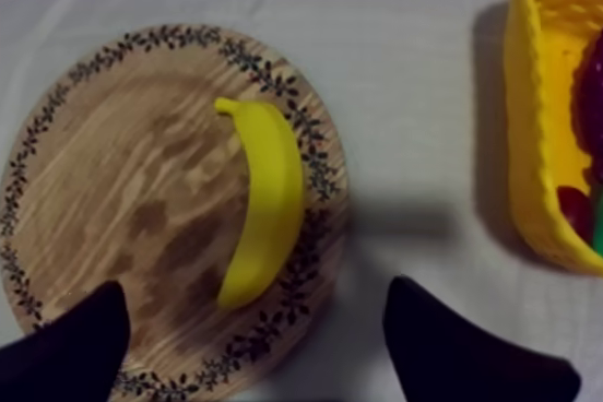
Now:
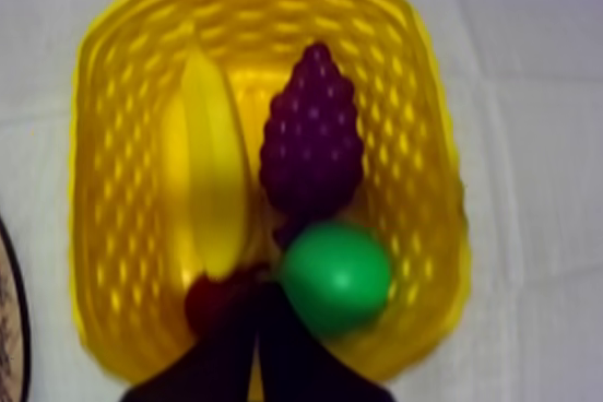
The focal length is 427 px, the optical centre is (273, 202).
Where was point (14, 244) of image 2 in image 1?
[340, 136]
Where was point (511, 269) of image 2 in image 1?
out of view
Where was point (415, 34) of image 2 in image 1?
out of view
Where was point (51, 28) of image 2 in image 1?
out of view
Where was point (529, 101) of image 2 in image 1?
out of view
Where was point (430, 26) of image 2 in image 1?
out of view
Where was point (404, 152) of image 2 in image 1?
out of view
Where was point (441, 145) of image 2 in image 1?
out of view
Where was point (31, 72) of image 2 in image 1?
out of view
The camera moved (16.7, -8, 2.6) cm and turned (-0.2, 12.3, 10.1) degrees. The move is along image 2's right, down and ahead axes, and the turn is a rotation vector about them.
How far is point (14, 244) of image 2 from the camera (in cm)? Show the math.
In image 1: (340, 136)
Lens distortion: too large to triangulate
Depth: about 27.2 cm
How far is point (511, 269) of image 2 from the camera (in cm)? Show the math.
In image 1: out of view, so can't triangulate
Depth: about 27.4 cm
